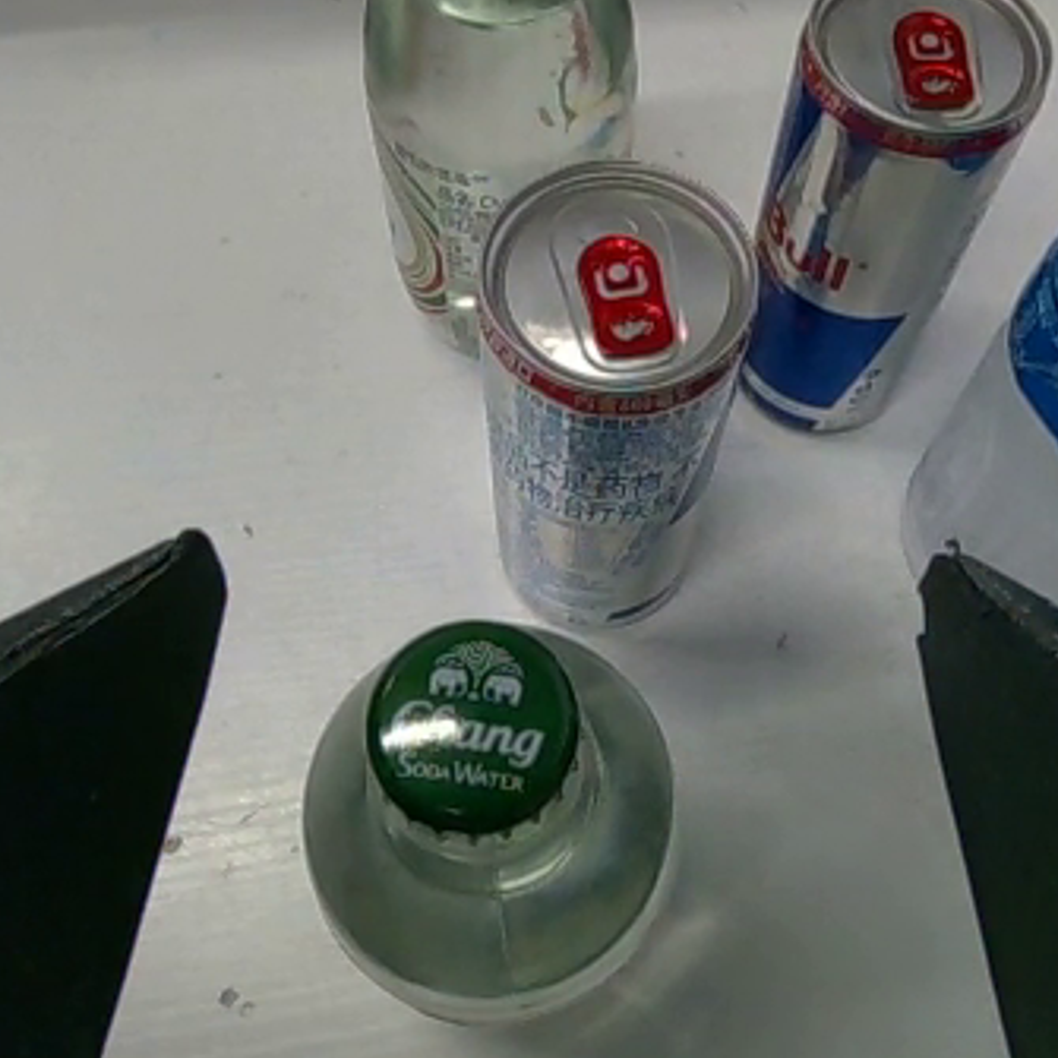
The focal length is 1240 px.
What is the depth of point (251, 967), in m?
0.29
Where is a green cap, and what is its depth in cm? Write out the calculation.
Pixel: (475, 705)
Edges: (367, 727), (576, 727)
Size in the image = 576 - 367 = 209 px
Physical size ≈ 2.6 cm
Distance = focal length × physical size / size in the image = 1240 × 2.6 / 209 = 15.4 cm
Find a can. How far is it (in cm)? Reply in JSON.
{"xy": [917, 90], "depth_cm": 25.4}
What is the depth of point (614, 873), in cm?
18.8
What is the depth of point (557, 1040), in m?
0.29
